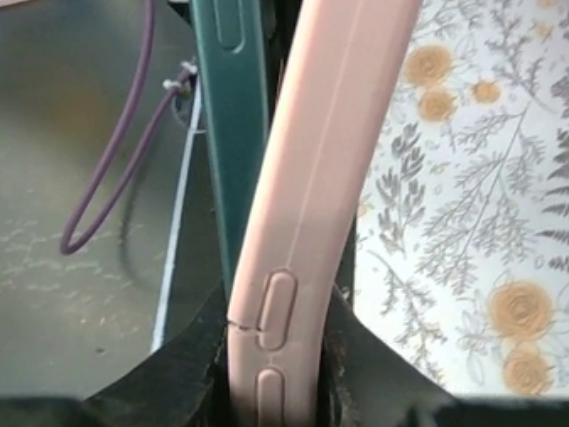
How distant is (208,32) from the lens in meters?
0.089

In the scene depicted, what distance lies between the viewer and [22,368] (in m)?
0.562

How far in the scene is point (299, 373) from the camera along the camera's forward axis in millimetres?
85

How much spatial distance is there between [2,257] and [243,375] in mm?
600

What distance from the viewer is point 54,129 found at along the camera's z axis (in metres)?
0.674

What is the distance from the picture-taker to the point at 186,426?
63 millimetres

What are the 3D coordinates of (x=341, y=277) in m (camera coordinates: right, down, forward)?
(0.042, 0.047, 0.493)

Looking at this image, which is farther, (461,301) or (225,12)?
(461,301)

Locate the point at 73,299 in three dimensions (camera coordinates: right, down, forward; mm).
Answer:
(-183, 74, 573)

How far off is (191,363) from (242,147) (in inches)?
1.20

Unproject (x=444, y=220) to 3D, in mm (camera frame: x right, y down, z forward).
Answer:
(116, 5, 481)

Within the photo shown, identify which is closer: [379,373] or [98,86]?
[379,373]

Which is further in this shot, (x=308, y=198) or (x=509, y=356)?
(x=509, y=356)

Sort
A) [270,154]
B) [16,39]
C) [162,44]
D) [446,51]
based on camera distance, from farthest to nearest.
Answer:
1. [16,39]
2. [162,44]
3. [446,51]
4. [270,154]

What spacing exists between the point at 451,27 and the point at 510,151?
0.128 meters

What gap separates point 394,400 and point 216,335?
35 millimetres

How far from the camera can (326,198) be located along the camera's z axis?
75 mm

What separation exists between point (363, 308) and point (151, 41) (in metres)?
0.364

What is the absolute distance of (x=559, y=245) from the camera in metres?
0.444

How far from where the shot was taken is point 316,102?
0.232 feet

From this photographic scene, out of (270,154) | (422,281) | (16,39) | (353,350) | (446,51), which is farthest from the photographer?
(16,39)

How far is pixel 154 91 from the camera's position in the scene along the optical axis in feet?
2.111
